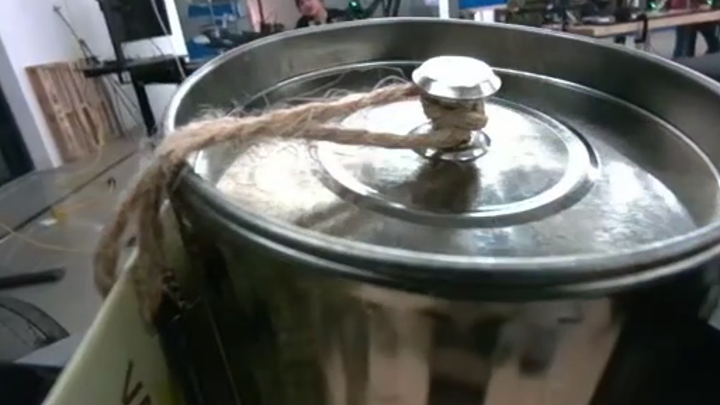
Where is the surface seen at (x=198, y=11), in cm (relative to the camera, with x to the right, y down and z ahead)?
(-117.7, -140.1, 339.4)

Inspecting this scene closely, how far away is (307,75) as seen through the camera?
13.8 centimetres

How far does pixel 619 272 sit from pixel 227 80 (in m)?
0.101

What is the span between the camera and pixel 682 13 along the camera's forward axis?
2736mm

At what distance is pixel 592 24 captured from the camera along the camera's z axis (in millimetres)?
2838

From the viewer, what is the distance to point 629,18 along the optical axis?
9.264ft

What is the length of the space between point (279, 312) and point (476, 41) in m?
0.117

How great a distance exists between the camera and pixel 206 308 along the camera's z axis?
77 mm

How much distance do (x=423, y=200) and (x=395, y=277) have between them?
0.143ft

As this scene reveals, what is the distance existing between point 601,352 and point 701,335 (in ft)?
0.076

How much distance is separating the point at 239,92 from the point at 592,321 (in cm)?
10.1

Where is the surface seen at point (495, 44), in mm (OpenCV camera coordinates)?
(43, -51, 142)

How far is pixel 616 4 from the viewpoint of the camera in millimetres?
2871

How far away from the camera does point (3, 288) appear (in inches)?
101.97

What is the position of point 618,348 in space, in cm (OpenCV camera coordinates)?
(3.4, 1.9, 5.9)

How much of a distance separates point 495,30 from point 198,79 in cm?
9.1

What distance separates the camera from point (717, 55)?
2719 millimetres

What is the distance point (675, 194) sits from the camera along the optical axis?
9.7 cm
